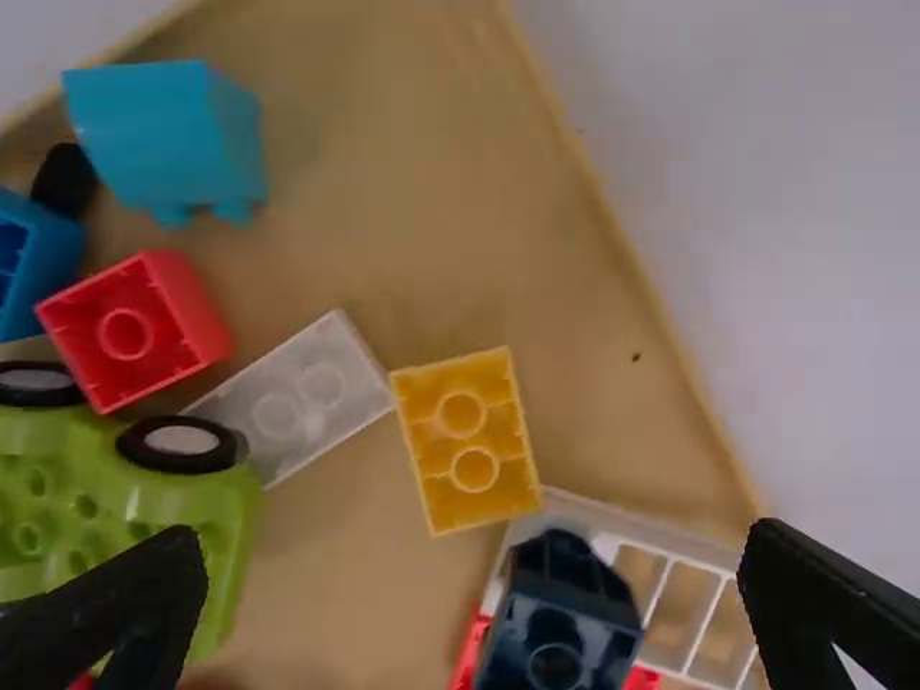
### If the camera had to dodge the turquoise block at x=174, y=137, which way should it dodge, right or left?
right

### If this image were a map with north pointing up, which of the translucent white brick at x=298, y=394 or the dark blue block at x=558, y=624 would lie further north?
the translucent white brick

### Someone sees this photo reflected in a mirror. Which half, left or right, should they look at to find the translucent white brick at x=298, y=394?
right

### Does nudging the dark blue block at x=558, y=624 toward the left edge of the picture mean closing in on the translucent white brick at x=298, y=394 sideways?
yes

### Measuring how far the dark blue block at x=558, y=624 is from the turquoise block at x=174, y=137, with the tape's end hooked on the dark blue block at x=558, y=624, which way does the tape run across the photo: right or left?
left

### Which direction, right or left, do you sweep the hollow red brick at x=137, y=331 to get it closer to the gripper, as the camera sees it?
right

